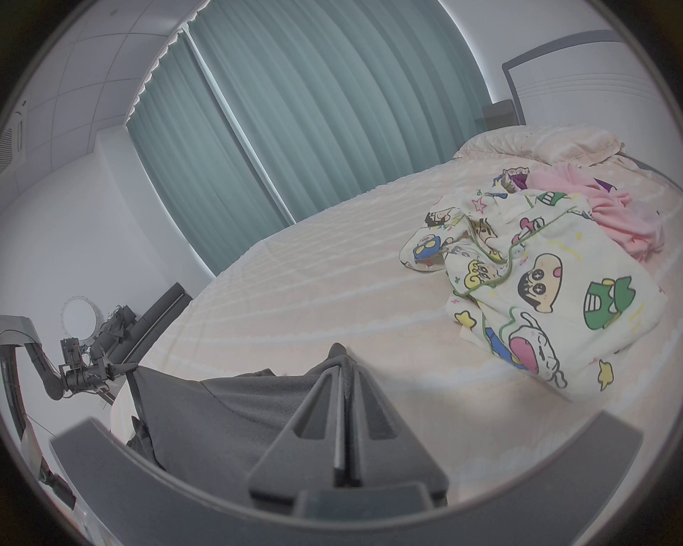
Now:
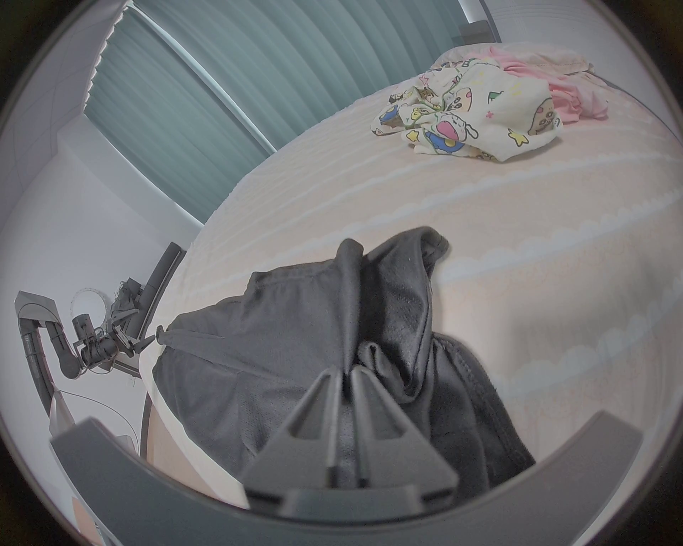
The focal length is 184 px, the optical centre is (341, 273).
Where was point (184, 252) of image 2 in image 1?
[186, 298]
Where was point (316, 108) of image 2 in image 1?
[338, 184]
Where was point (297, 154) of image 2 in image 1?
[310, 244]
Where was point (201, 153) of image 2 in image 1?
[222, 205]
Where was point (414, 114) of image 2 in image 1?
[470, 280]
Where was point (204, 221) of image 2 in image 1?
[213, 269]
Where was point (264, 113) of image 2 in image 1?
[287, 181]
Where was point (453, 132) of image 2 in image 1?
[533, 362]
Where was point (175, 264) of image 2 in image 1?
[176, 307]
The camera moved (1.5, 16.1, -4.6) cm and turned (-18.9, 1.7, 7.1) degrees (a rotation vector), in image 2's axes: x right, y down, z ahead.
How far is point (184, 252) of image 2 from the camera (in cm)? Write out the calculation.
Same point in image 1: (186, 298)
Lens distortion: too large to triangulate
Depth ≈ 183.8 cm
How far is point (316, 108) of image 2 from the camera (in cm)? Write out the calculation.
Same point in image 1: (338, 184)
Lens distortion: too large to triangulate
Depth ≈ 108.9 cm
